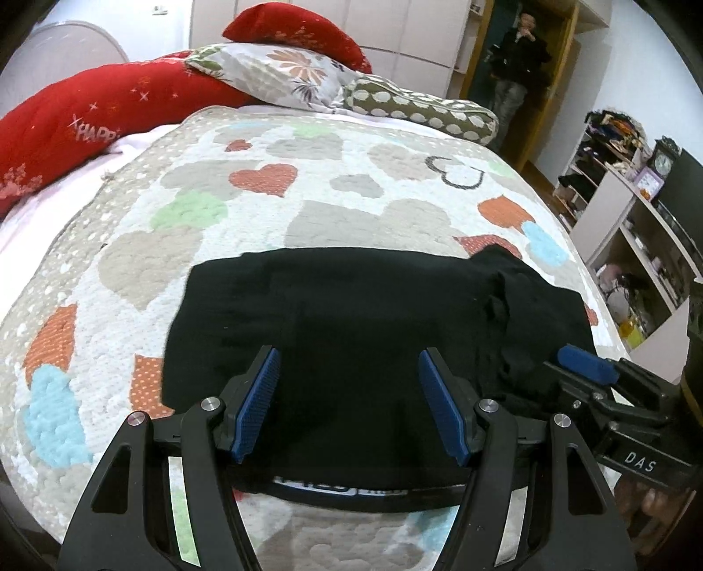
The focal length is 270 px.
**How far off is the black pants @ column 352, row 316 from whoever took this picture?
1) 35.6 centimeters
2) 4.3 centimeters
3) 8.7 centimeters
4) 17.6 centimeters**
4

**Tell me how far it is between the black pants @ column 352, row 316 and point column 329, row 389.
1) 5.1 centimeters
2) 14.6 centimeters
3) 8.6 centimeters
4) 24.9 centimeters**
1

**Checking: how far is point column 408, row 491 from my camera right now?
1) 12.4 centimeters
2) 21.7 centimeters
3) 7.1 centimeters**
1

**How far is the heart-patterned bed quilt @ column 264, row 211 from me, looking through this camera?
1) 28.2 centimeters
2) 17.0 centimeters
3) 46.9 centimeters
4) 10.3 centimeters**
1

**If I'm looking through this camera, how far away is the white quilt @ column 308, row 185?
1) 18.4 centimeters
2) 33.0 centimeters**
2

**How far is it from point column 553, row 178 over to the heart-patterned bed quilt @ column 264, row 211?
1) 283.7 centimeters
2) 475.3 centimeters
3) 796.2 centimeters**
1

